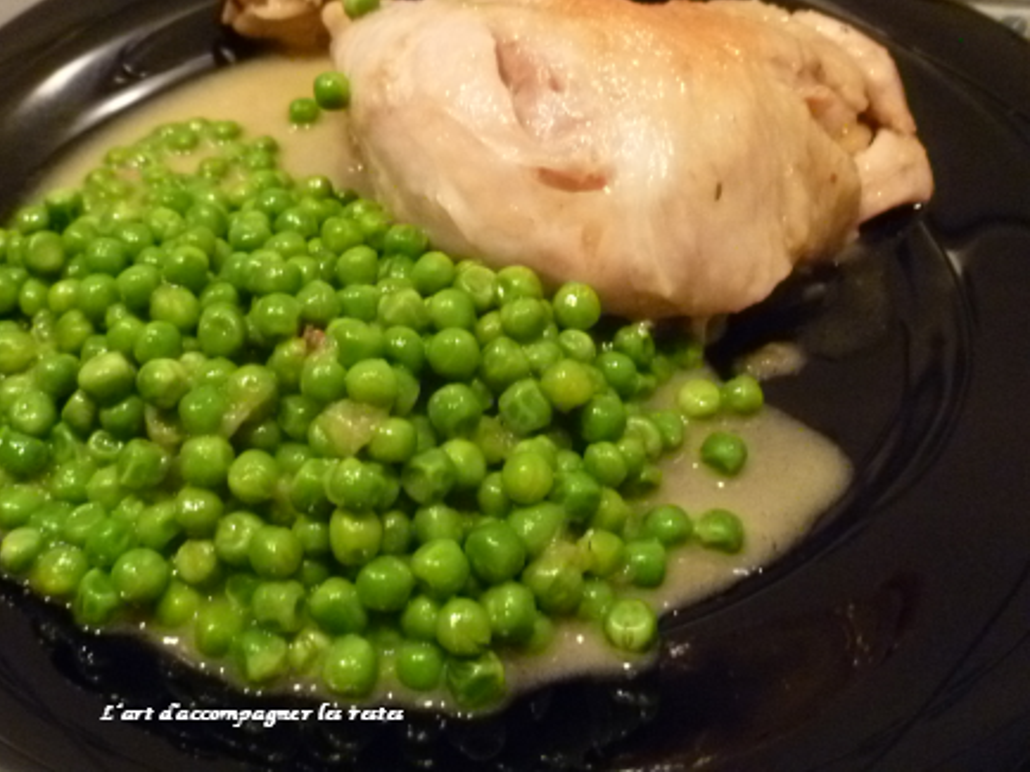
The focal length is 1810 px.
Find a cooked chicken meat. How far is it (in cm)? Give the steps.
Position in the image: (627, 136)
Endpoints: (352, 108), (926, 169)
Size in the image = √((926 − 352)² + (169 − 108)²) = 577 px
Physical size ≈ 10.8 cm
Depth = focal length × physical size / size in the image = 1810 × 10.8 / 577 = 33.9 cm
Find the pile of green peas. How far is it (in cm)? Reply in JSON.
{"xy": [314, 426], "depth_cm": 30.8}
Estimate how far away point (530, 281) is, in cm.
33.3
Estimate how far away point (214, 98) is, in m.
0.412
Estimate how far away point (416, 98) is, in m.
0.344
